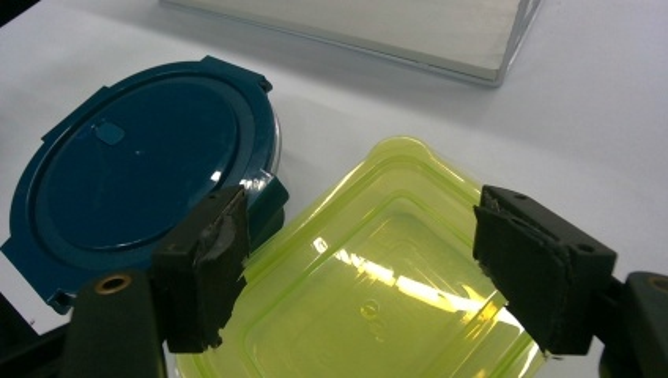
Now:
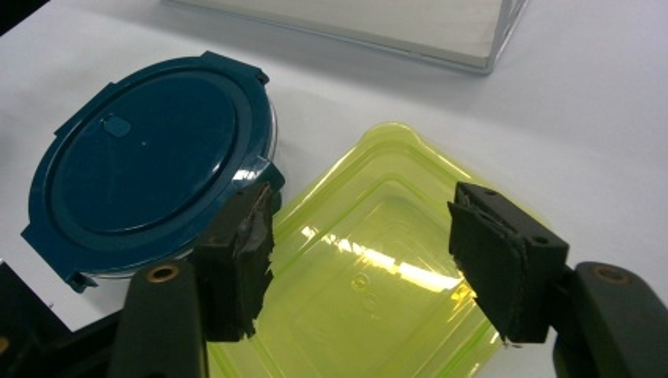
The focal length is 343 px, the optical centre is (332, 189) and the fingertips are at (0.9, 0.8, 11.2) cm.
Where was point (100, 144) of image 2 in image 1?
[90, 151]
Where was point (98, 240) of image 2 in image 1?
[86, 257]
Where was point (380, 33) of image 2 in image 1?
[387, 42]
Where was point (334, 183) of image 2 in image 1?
[342, 199]
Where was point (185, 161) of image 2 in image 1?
[181, 173]
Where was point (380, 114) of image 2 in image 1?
[388, 126]
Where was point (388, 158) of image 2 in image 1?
[398, 173]
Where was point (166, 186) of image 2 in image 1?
[161, 199]
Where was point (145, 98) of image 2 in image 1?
[141, 103]
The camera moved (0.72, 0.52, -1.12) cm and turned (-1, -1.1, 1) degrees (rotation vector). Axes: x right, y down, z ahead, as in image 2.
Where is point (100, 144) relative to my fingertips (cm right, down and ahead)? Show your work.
Match in image 1: (90, 151)
Lens distortion: small
Without the rotation = (90, 151) rotated by (1, 1.1, -1) degrees = (99, 150)
Disparity in y = 150 - 144 = 6 px, too small to triangulate
Depth by eye: about 20.4 cm
Right of the camera: about -14.0 cm
Down from the camera: about -2.8 cm
Offset = (right, down, depth) - fingertips = (-14.0, -2.8, 20.4) - (0.9, 0.8, 11.2) = (-14.9, -3.6, 9.2) cm
Between the fingers? no
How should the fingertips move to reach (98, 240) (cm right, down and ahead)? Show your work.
Match in image 1: (86, 257)
Lens distortion: small
Without the rotation = (86, 257) rotated by (1, 1.1, -1) degrees = (98, 254)
Disparity in y = 254 - 240 = 14 px
Pixels from centre = 254 - 189 = 65 px
Depth = (focal length * move down - pixels from centre * move ahead) / disparity = (343 * 0.52 - 65 * (-1.12)) / 14 = (178.36 - (-72.8)) / 14 = 251.16 / 14 = 17.9 cm
Right of the camera = (x - centre x) * depth / focal length = (98 - 332) * 17.9 / 343 = -12.2 cm
Down from the camera = (y - centre y) * depth / focal length = (240 - 189) * 17.9 / 343 = 2.7 cm
Offset = (right, down, depth) - fingertips = (-12.2, 2.7, 17.9) - (0.9, 0.8, 11.2) = (-13.1, 1.9, 6.7) cm
Between the fingers? no
